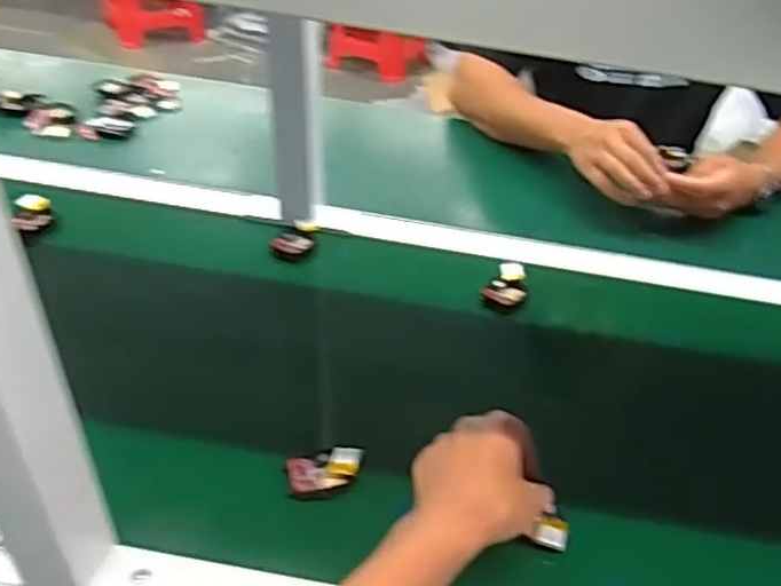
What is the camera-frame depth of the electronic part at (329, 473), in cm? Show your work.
Edges: (286, 477), (364, 456)
True size parallel to the image plane ≈ 5.9 cm
Apparent size = sqrt((364 - 286)^2 + (477 - 456)^2) = 81 px
Focal length ≈ 740 px
Depth = focal length * true size / apparent size = 740 * 5.9 / 81 = 53.9 cm
